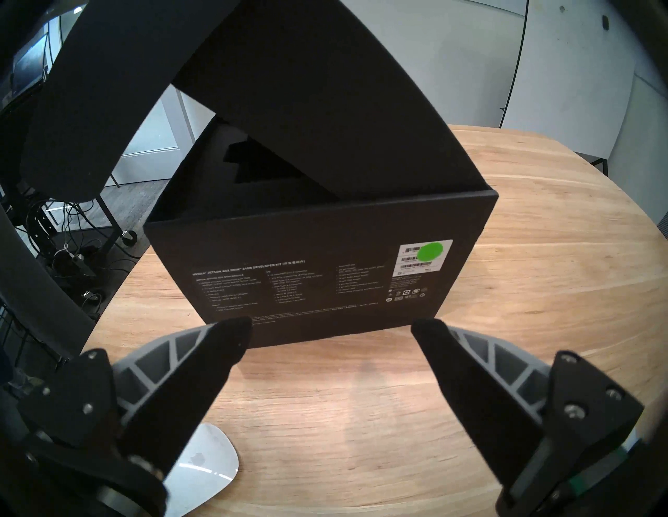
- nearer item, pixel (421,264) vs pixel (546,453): pixel (546,453)
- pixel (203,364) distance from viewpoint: 76mm
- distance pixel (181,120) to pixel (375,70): 2180mm
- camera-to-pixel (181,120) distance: 1723mm
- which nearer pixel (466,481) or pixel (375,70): pixel (375,70)
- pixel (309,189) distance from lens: 154mm
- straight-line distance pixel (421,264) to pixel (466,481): 173mm
